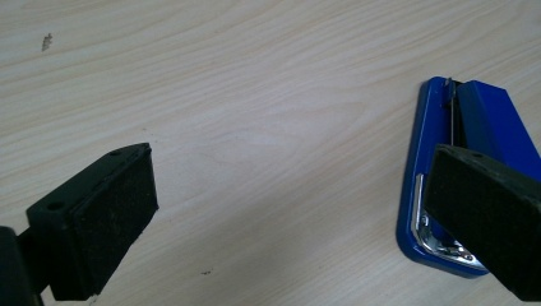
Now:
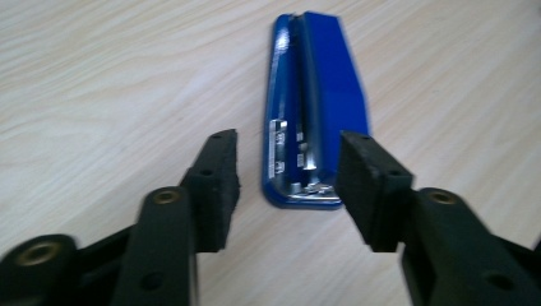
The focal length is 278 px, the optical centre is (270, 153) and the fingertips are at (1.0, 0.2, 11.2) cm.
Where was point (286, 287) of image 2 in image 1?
out of view
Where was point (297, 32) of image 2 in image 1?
[455, 95]
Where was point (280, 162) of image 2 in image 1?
[425, 216]
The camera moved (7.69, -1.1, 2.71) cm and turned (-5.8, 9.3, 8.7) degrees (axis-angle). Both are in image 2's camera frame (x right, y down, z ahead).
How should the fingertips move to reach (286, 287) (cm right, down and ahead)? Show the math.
In image 1: out of view, so can't triangulate
Depth by eye: about 15.5 cm
Right of the camera = (x - centre x) * depth / focal length = (286 - 270) * 15.5 / 278 = 0.9 cm
Down from the camera = (y - centre y) * depth / focal length = (287 - 153) * 15.5 / 278 = 7.5 cm
Offset = (right, down, depth) - fingertips = (0.9, 7.5, 15.5) - (1.0, 0.2, 11.2) = (-0.1, 7.3, 4.3) cm
Between the fingers? no
